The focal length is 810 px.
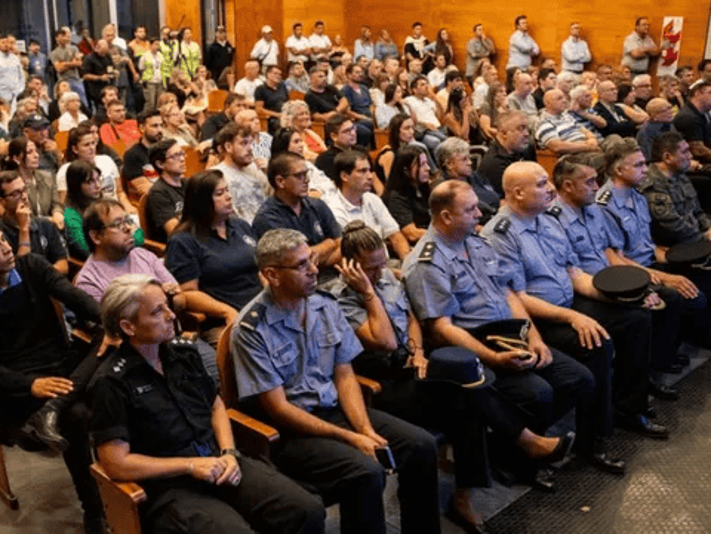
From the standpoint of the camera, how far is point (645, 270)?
347cm

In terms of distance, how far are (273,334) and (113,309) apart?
501 millimetres

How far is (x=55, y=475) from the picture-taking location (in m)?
3.03

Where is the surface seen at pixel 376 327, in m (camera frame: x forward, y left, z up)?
(2.76, -0.07, -0.20)

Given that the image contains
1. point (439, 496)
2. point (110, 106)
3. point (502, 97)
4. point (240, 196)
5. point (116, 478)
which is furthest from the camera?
point (502, 97)

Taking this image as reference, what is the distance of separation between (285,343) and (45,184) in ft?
8.11

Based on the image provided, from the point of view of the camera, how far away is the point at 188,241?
10.8 feet

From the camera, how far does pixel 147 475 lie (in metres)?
2.10

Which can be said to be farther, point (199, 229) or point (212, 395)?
point (199, 229)

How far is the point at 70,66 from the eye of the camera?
30.4 feet

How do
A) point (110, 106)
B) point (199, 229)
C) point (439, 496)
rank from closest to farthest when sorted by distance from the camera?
point (439, 496)
point (199, 229)
point (110, 106)

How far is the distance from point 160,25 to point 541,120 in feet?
23.7

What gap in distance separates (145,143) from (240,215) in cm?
105

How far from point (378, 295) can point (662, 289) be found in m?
1.49

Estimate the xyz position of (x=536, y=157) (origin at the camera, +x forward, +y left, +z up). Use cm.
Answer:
(644, -144, 86)

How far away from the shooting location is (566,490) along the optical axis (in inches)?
117

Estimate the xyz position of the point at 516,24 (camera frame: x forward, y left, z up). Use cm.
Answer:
(1160, -230, 346)

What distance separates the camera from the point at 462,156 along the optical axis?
4569 millimetres

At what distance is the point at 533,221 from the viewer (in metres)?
3.42

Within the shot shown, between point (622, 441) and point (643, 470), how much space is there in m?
0.23

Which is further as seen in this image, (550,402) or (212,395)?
(550,402)

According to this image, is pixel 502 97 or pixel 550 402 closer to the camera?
pixel 550 402

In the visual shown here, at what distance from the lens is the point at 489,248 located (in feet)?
10.6
